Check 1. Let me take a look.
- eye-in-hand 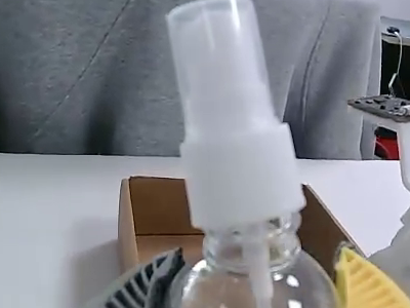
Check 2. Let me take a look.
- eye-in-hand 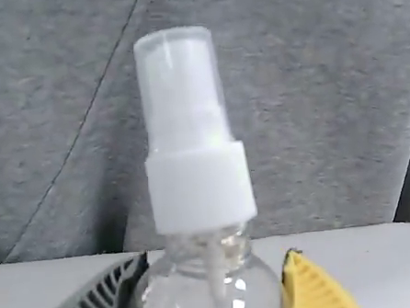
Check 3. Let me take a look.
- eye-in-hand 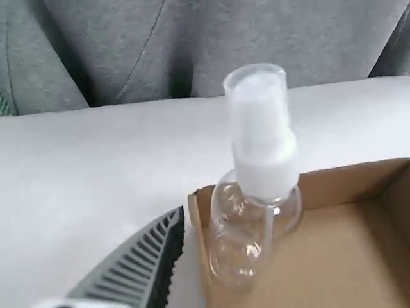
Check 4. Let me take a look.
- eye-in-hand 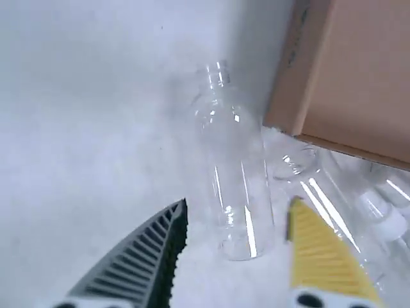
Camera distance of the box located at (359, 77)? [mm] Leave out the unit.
188
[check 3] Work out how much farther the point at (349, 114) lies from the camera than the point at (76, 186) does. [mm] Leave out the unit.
40
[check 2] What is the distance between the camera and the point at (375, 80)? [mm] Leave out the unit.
289
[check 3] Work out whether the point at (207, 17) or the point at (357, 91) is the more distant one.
point at (357, 91)
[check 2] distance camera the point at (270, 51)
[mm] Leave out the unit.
267
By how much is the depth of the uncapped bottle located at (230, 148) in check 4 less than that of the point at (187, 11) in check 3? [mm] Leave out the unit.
58
